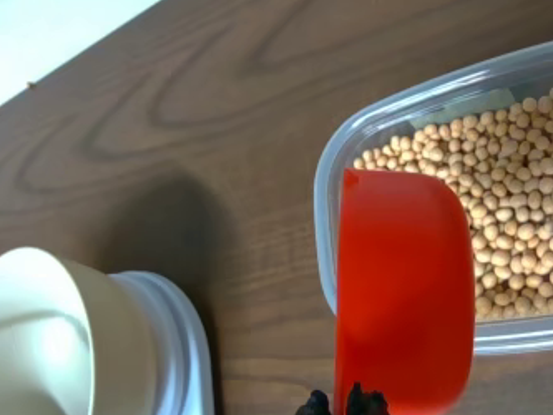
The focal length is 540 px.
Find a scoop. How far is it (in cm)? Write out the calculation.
Pixel: (406, 271)
Edge pixels: (338, 301), (473, 304)
Span in pixels = sqrt((473 - 338)^2 + (304 - 301)^2) = 135 px
Physical span ≈ 2.6 cm
Distance = focal length * physical span / span in pixels = 540 * 2.6 / 135 = 10.4 cm
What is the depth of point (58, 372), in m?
0.41
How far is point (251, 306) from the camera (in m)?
0.37
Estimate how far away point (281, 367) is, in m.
0.35
